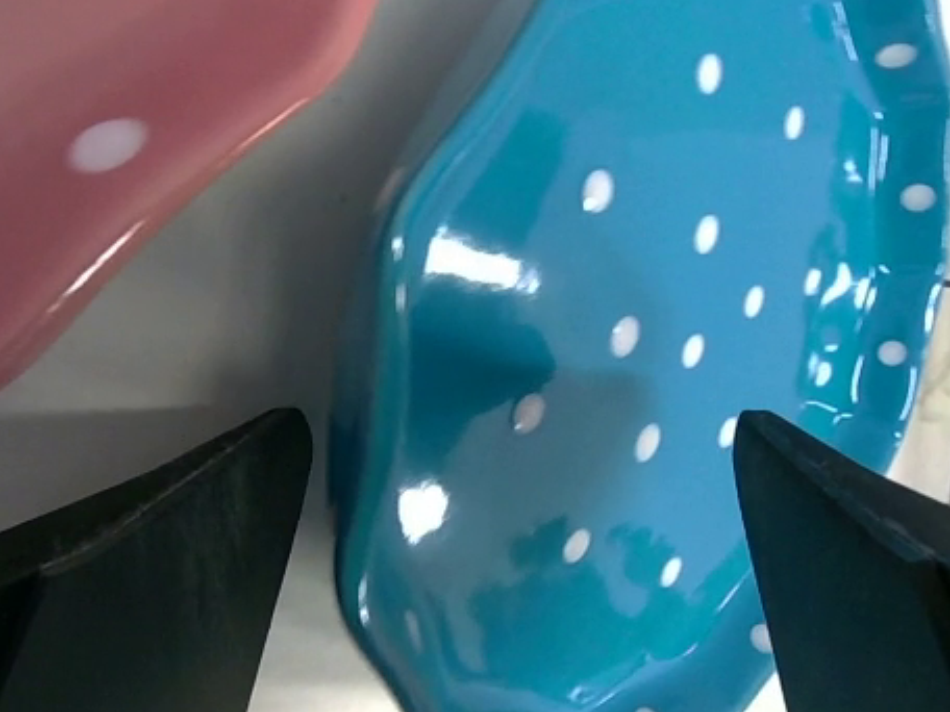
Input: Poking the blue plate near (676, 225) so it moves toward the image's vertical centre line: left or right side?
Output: right
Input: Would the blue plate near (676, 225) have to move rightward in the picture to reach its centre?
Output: no
